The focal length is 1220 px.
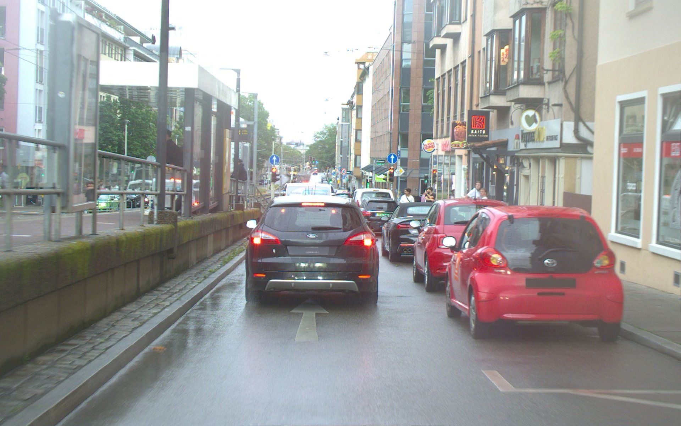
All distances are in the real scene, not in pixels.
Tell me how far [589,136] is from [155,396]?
754 inches

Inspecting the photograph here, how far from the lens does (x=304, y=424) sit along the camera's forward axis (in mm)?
8343

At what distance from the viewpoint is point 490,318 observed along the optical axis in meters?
12.7

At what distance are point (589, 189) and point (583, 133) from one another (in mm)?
1241

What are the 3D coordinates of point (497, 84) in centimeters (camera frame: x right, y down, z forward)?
(479, -369, 3648)

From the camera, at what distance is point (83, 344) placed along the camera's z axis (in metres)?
10.9

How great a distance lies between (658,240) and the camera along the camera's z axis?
1987 centimetres

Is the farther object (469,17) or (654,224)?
(469,17)

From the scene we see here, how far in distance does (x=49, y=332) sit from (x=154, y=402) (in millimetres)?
1577

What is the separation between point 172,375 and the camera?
1031 centimetres

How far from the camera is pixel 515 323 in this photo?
12.8 metres

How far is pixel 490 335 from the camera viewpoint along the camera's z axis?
12930mm

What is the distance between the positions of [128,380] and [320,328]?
4.79 meters

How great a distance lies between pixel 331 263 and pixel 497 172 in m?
24.3

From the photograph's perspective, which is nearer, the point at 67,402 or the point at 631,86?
the point at 67,402

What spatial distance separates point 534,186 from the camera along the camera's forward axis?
32.0 meters

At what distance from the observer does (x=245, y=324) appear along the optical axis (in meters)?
14.4

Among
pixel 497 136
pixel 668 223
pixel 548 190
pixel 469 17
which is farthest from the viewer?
pixel 469 17

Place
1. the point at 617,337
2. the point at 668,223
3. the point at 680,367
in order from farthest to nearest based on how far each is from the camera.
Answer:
the point at 668,223 > the point at 617,337 > the point at 680,367

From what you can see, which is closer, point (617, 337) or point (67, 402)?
point (67, 402)

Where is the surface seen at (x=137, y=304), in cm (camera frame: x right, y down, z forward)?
(-238, 112, 1443)

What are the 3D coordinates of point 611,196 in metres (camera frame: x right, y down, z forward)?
(5.21, -0.23, 23.14)

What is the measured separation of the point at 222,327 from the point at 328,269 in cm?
196
